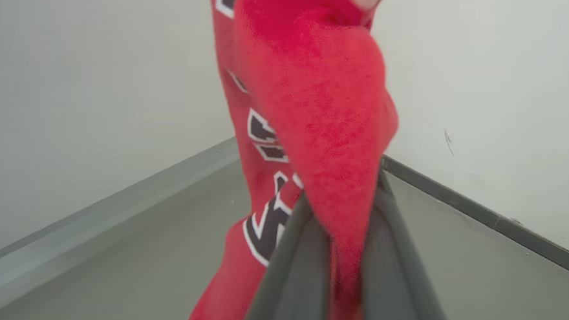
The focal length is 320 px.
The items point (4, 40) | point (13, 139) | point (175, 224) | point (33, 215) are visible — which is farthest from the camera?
point (175, 224)

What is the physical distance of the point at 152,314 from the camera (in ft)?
2.142

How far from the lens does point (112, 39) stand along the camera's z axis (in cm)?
65.0

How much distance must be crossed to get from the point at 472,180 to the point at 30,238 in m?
0.988

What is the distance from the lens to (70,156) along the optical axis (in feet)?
2.253

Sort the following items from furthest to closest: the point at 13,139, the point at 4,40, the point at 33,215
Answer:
the point at 33,215, the point at 13,139, the point at 4,40

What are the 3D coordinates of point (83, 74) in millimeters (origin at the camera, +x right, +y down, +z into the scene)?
(-368, -158, 643)

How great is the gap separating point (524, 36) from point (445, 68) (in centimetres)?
16.6

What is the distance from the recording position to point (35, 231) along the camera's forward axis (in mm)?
710

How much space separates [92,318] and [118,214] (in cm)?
24.2

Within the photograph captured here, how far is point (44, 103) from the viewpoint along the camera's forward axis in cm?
62.6

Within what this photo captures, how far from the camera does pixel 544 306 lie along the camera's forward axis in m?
0.582

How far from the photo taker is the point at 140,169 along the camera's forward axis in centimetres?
78.9

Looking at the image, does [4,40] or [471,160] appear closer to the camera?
[4,40]

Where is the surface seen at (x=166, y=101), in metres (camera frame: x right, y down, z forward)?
(-0.262, -0.132, 0.769)

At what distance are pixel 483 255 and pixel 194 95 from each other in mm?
782

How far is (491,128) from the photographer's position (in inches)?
25.63

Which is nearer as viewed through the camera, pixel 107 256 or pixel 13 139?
pixel 13 139

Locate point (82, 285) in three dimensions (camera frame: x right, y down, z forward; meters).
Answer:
(-0.413, 0.259, 0.717)

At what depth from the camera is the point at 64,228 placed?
768 millimetres

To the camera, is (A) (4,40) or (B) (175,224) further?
(B) (175,224)

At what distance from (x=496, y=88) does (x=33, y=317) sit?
3.379 feet

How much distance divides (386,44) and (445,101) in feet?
0.666
